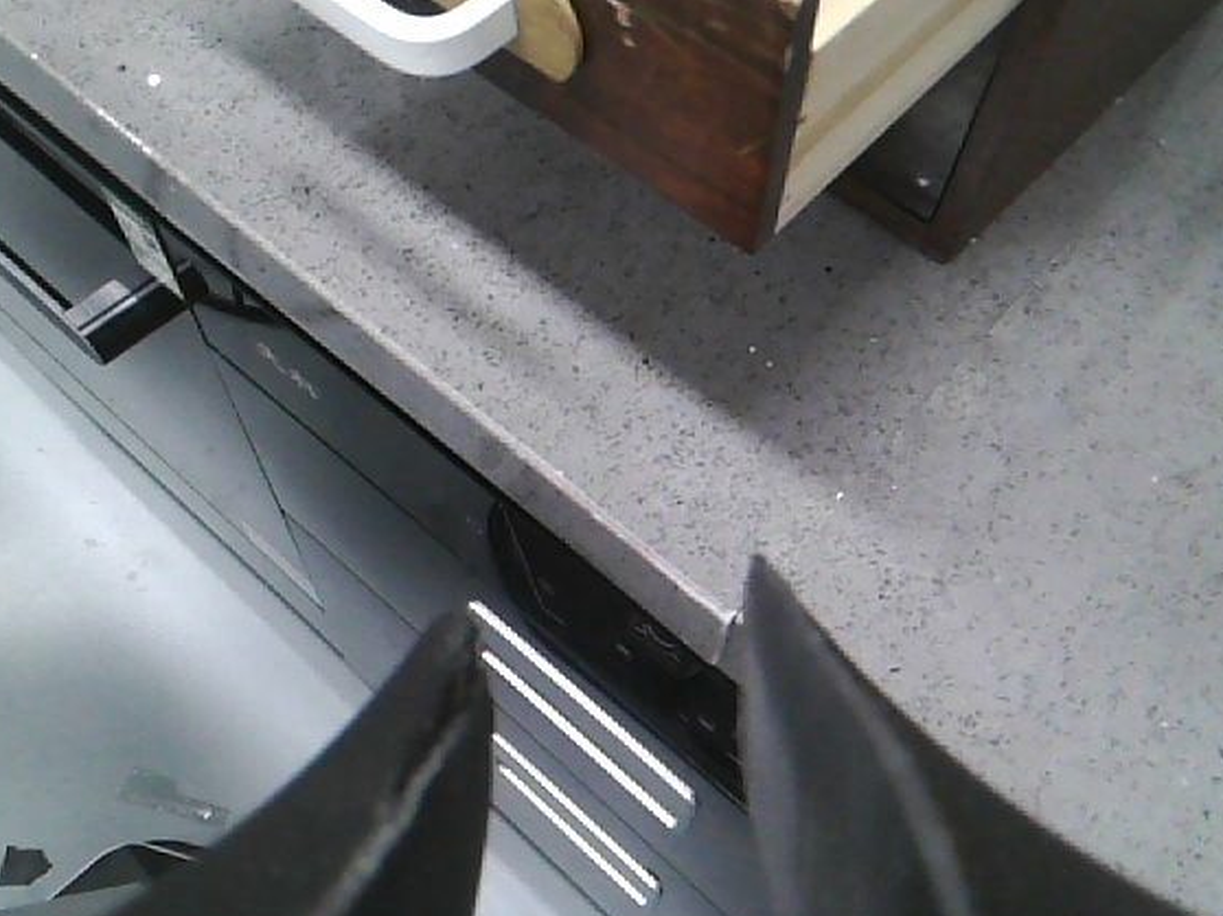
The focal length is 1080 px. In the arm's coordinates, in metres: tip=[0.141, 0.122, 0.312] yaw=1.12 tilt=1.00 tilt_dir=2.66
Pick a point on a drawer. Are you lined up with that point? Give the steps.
Drawer: at (730, 42)
Going straight down, the gripper lands: below the picture
Error right in the picture ~ 0.028 m
Error up in the picture ~ 0.162 m
Picture right, in the arm's axes = (cos(yaw), sin(yaw)) = (cos(1.12), sin(1.12)) = (0.436, 0.900)
Picture up, in the arm's axes = (-sin(yaw), cos(yaw)) = (-0.900, 0.436)
Move = error right * picture right + error up * picture up = 0.028 * (0.436, 0.900) + 0.162 * (-0.900, 0.436) = (-0.134, 0.096) m
Target = tip + move = (0.141, 0.122) + (-0.134, 0.096) = (0.007, 0.218) m
Length of the move = sqrt((-0.134)**2 + 0.096**2) = 0.165 m
Lined up (within 0.02 m)? 0.165 >= 0.02, so no
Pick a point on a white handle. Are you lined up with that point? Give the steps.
White handle: at (424, 44)
Going straight down, the gripper lands: below the picture
Error right in the picture ~ -0.044 m
Error up in the picture ~ 0.184 m
Picture right, in the arm's axes = (cos(yaw), sin(yaw)) = (cos(1.12), sin(1.12)) = (0.436, 0.900)
Picture up, in the arm's axes = (-sin(yaw), cos(yaw)) = (-0.900, 0.436)
Move = error right * picture right + error up * picture up = -0.044 * (0.436, 0.900) + 0.184 * (-0.900, 0.436) = (-0.185, 0.041) m
Target = tip + move = (0.141, 0.122) + (-0.185, 0.041) = (-0.044, 0.163) m
Length of the move = sqrt((-0.185)**2 + 0.041**2) = 0.189 m
Lined up (within 0.02 m)? 0.189 >= 0.02, so no
